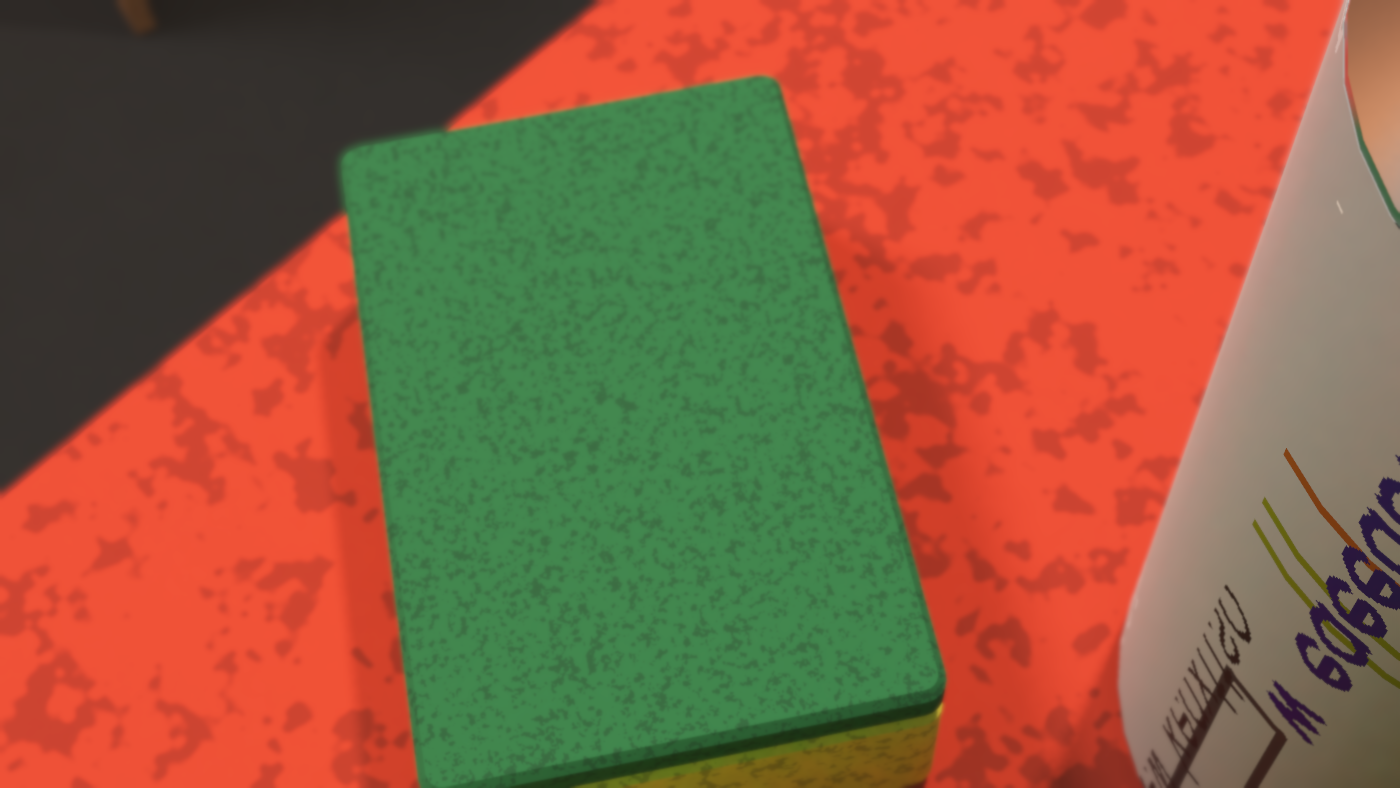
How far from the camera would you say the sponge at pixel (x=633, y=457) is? 0.226 meters
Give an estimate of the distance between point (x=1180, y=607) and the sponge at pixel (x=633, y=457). 0.064 meters
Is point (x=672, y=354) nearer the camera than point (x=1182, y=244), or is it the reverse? point (x=672, y=354)
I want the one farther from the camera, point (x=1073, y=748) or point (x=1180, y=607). point (x=1073, y=748)
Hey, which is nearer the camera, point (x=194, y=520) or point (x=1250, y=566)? point (x=1250, y=566)
